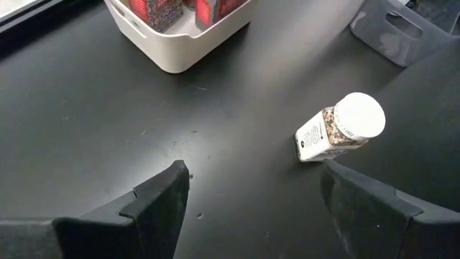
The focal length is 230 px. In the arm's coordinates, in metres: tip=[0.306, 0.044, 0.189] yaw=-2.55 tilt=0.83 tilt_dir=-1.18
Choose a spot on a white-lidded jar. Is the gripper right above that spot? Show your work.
White-lidded jar: pixel (338, 129)
Going straight down, the gripper lands at: (209, 216)
Offset right in the picture ≈ 0.108 m
Offset up in the picture ≈ 0.068 m
Picture right, in the arm's axes = (cos(yaw), sin(yaw)) = (cos(-2.55), sin(-2.55)) = (-0.830, -0.558)
Picture up, in the arm's axes = (-sin(yaw), cos(yaw)) = (0.558, -0.830)
Move = offset right * picture right + offset up * picture up = 0.108 * (-0.830, -0.558) + 0.068 * (0.558, -0.830) = (-0.052, -0.117) m
Goal = tip + move = (0.306, 0.044) + (-0.052, -0.117) = (0.254, -0.073) m
Distance to move = sqrt((-0.052)^2 + (-0.117)^2) = 0.128 m
Lined up (within 0.02 m)? 0.128 >= 0.02, so no
